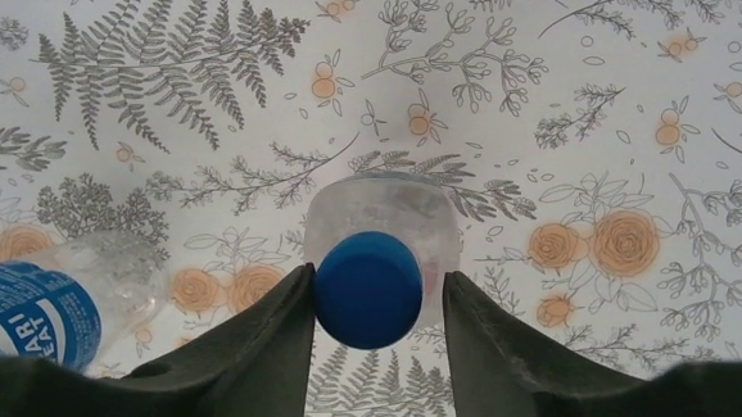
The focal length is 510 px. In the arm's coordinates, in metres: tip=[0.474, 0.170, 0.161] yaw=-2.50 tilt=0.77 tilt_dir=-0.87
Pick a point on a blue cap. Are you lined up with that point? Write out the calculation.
Blue cap: pixel (370, 289)
Going straight down, the gripper lands at: (379, 279)
Gap right in the image ≈ -0.001 m
Gap up in the image ≈ 0.001 m
Image right, in the arm's axes = (cos(yaw), sin(yaw)) = (cos(-2.50), sin(-2.50)) = (-0.801, -0.598)
Image up, in the arm's axes = (-sin(yaw), cos(yaw)) = (0.598, -0.801)
Move = gap right · image right + gap up · image up = -0.001 · (-0.801, -0.598) + 0.001 · (0.598, -0.801) = (0.001, 0.000) m
Goal = tip + move = (0.474, 0.170) + (0.001, 0.000) = (0.475, 0.170) m
Length of the move = √(0.001² + 0.000²) = 0.001 m
Lined up (within 0.02 m)? 0.001 < 0.02, so yes
